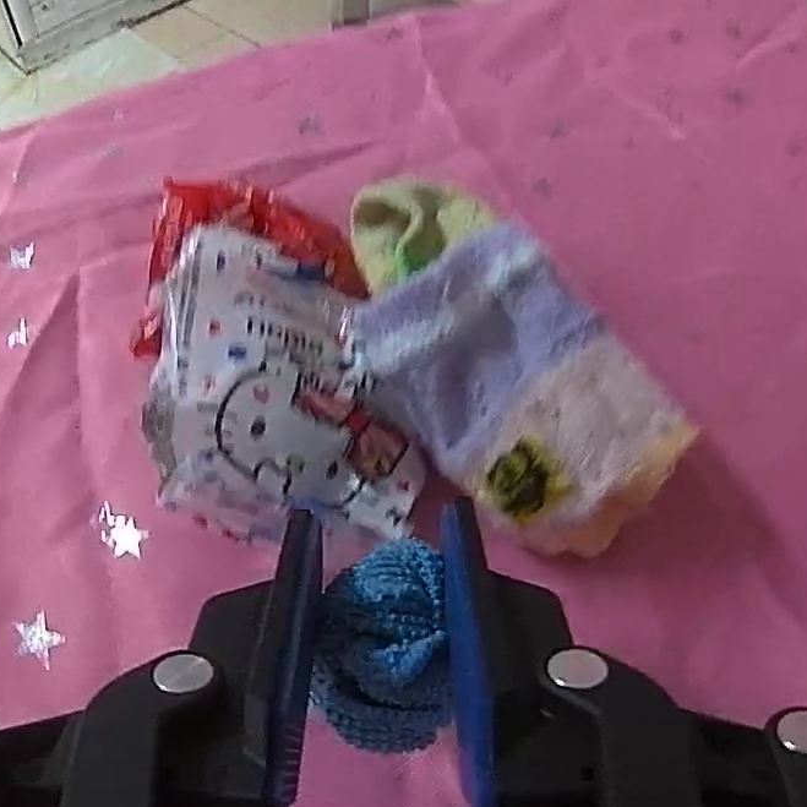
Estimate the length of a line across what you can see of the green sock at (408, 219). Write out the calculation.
Physical size ≈ 3.3 cm
Endpoints: (354, 254), (456, 189)
Apparent size = √((456 - 354)² + (254 - 189)²) = 121 px
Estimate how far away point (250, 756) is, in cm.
6.9
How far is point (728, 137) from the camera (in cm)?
26.6
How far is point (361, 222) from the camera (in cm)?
20.6
